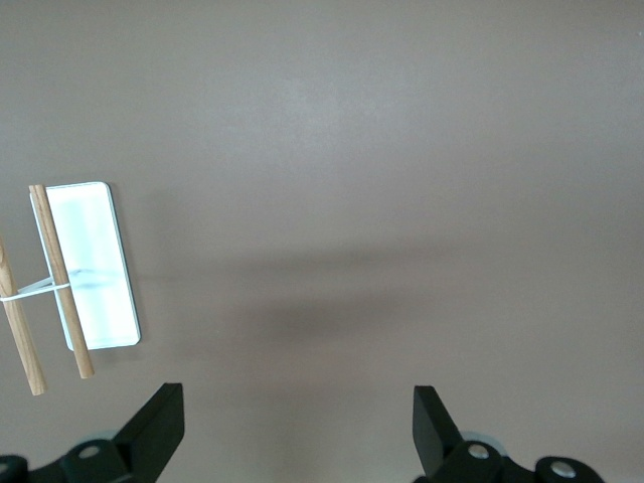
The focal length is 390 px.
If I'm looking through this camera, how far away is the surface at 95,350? 58.1 centimeters
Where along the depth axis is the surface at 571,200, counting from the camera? 54.3 centimeters
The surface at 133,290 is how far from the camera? 56.4 centimeters
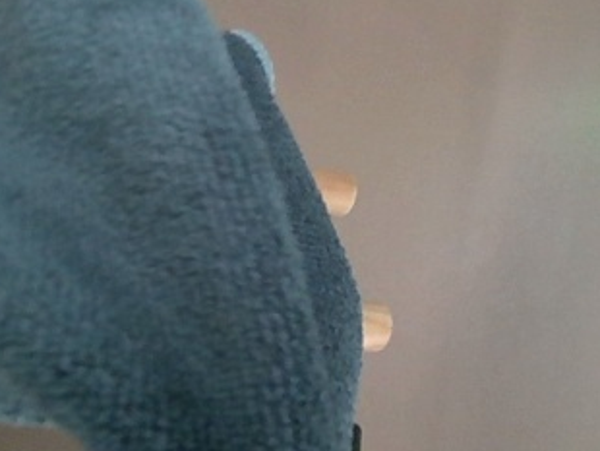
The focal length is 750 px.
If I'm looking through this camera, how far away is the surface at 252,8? 33.3 centimeters
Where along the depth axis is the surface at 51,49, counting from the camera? 13.4 centimeters
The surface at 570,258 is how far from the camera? 46.4 centimeters
